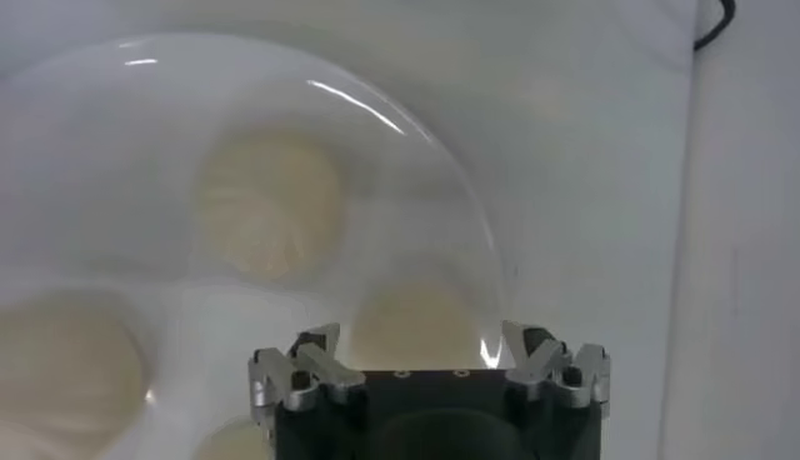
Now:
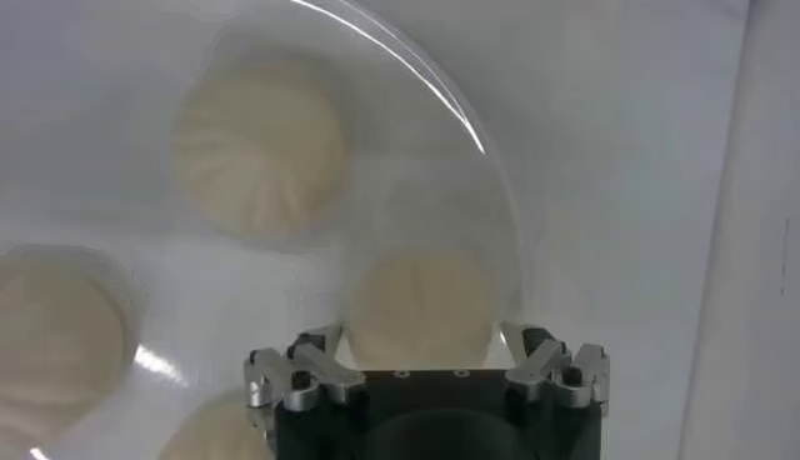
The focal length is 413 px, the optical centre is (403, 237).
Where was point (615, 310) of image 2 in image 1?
[583, 324]
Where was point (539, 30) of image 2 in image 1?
[504, 77]
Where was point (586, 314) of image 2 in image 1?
[557, 328]
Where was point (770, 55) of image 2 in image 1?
[706, 97]
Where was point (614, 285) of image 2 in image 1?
[581, 301]
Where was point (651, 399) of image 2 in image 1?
[621, 407]
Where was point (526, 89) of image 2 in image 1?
[495, 128]
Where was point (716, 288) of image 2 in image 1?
[674, 302]
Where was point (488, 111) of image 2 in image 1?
[461, 148]
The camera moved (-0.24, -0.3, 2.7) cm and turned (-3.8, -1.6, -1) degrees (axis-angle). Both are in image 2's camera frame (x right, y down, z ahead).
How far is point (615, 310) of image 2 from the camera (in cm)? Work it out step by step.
Same point in image 1: (583, 324)
Lens distortion: small
Corrected for the turn = (583, 324) rotated by (3.8, 1.6, 1) degrees = (593, 300)
Parallax in x = 593 - 615 = -22 px
Pixels from centre = 593 - 403 = 190 px
Depth = (focal length * move right - pixels from centre * move ahead) / parallax = (413 * (-0.24) - 190 * 2.7) / (-22) = (-99.12 - 513) / (-22) = -612.12 / (-22) = 27.8 cm
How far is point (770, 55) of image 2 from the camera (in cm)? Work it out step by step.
Same point in image 1: (706, 97)
Lens distortion: small
Corrected for the turn = (706, 97) rotated by (3.8, 1.6, 1) degrees = (735, 68)
Parallax in x = 735 - 770 = -35 px
Pixels from centre = 735 - 403 = 332 px
Depth = (focal length * move right - pixels from centre * move ahead) / parallax = (413 * (-0.24) - 332 * 2.7) / (-35) = (-99.12 - 896.4) / (-35) = -995.52 / (-35) = 28.4 cm
